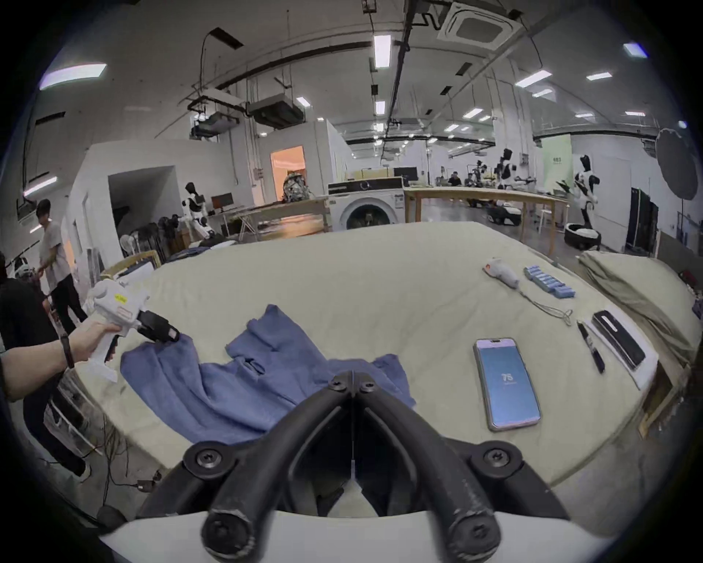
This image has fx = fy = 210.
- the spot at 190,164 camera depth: 378.8 centimeters
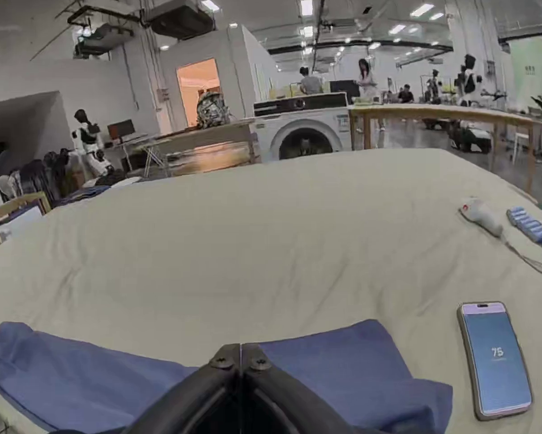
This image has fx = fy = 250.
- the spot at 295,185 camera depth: 77.3 centimeters
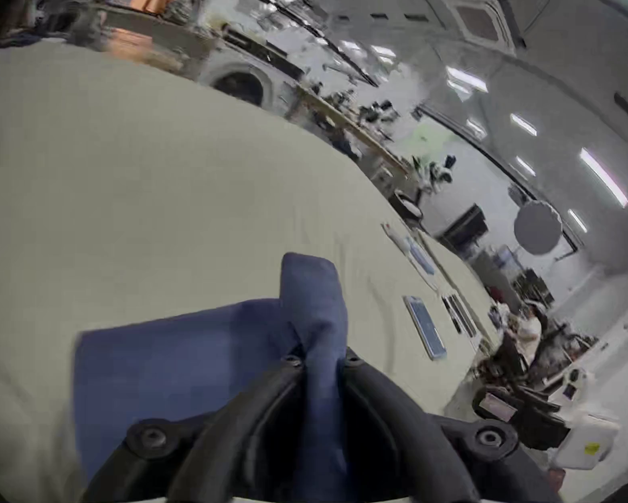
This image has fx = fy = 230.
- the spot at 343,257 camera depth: 42.3 centimeters
